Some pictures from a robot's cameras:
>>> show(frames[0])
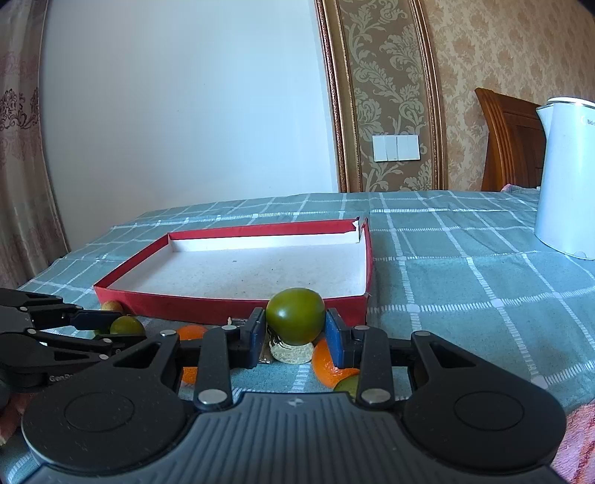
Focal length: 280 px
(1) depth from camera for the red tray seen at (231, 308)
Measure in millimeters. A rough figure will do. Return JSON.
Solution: {"estimate_mm": 227}
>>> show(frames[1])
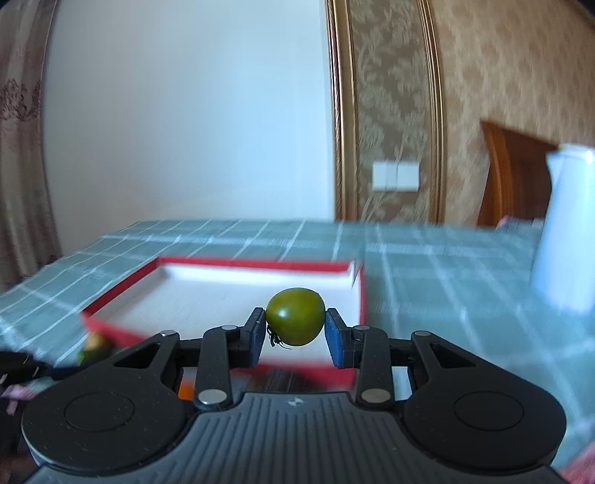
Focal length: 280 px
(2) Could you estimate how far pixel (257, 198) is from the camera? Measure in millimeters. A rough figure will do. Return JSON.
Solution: {"estimate_mm": 947}
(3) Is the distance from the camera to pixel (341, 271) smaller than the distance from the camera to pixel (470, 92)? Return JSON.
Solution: {"estimate": true}
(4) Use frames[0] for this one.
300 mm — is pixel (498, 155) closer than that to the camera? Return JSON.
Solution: {"estimate": false}
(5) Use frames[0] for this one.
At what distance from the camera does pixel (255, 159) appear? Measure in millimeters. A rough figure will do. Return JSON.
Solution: {"estimate_mm": 925}
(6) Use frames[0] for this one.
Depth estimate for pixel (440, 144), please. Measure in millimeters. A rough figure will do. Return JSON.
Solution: {"estimate_mm": 850}
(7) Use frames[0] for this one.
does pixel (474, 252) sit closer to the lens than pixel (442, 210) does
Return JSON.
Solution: {"estimate": true}
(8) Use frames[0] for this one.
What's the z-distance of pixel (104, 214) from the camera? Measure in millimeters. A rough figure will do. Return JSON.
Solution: {"estimate_mm": 958}
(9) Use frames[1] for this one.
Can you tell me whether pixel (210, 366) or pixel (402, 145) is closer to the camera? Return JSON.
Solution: {"estimate": "pixel (210, 366)"}
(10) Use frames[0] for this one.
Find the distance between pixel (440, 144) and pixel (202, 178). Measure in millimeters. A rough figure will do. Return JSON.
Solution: {"estimate_mm": 870}
